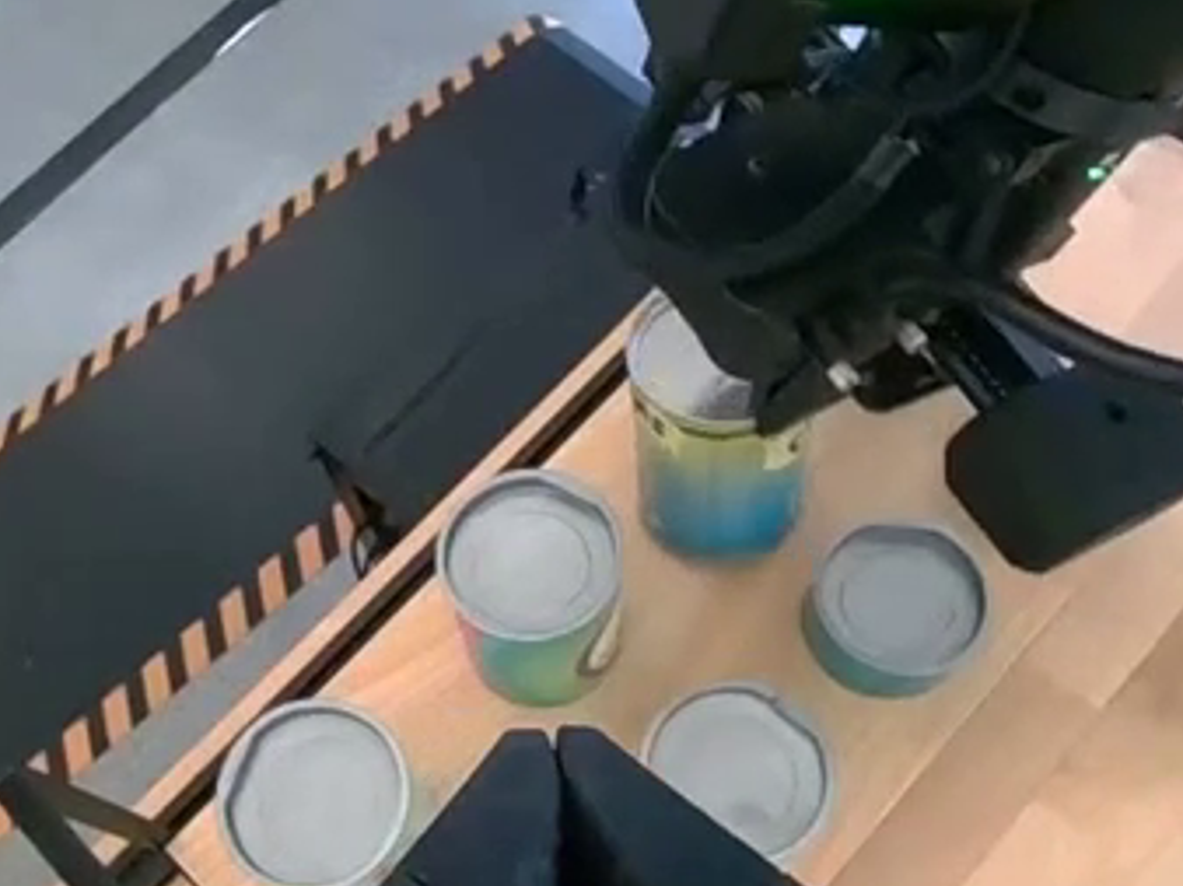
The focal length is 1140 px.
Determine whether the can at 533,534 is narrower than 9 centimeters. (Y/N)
Y.
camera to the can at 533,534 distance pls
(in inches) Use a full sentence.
Looking through the camera, the can at 533,534 is about 15.8 inches away.
